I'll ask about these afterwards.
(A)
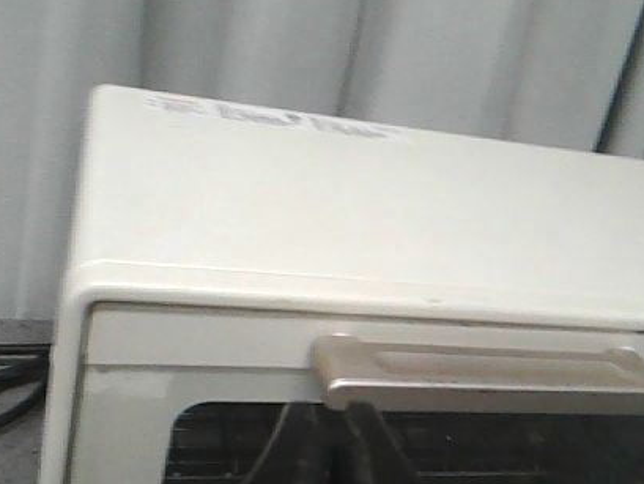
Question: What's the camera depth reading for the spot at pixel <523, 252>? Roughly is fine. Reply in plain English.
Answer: Estimated at 328 millimeters.

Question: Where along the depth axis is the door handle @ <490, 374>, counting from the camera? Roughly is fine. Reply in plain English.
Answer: 268 millimeters.

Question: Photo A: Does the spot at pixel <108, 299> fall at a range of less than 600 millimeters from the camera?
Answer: Yes

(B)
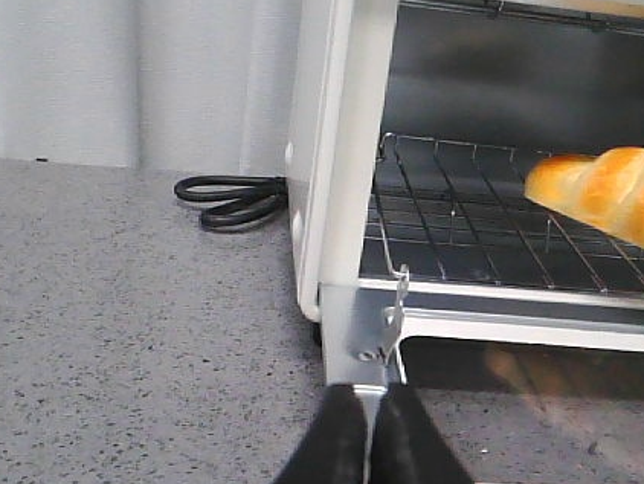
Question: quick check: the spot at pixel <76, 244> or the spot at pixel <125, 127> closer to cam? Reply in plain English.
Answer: the spot at pixel <76, 244>

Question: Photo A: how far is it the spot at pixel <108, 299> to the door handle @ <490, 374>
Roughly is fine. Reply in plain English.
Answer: Approximately 130 millimeters.

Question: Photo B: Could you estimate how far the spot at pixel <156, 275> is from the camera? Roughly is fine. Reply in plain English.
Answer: It's about 439 millimeters away.

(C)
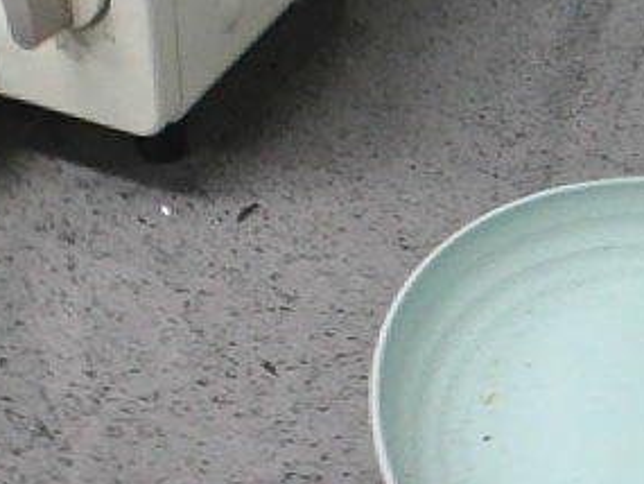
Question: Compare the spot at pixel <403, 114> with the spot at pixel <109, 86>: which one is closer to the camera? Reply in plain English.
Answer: It's the spot at pixel <109, 86>.

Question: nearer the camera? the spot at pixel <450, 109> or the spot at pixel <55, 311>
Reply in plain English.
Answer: The spot at pixel <55, 311>, by the look of it.

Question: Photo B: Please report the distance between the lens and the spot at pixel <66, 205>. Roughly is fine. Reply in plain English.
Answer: Estimated at 517 millimeters.

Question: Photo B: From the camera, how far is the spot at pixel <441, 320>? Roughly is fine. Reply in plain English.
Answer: It's about 341 millimeters away.

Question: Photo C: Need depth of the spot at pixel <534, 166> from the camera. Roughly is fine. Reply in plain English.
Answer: The spot at pixel <534, 166> sits about 405 millimeters away.

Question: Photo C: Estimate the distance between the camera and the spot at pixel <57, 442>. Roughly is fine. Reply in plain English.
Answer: That's 301 millimeters.

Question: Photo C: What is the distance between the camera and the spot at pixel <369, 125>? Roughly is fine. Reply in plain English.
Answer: Close to 423 millimeters.

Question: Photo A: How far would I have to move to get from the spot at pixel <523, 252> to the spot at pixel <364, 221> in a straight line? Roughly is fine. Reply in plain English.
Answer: Somewhere around 70 millimeters.

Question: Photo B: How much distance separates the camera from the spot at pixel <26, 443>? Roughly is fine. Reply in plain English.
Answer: That's 303 millimeters.

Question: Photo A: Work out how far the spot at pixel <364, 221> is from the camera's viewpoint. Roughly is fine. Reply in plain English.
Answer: It's 321 millimeters away.

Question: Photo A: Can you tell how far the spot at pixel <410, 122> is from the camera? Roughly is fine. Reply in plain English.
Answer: It's about 567 millimeters away.

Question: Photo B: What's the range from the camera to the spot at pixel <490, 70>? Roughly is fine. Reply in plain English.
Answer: I'd estimate 519 millimeters.

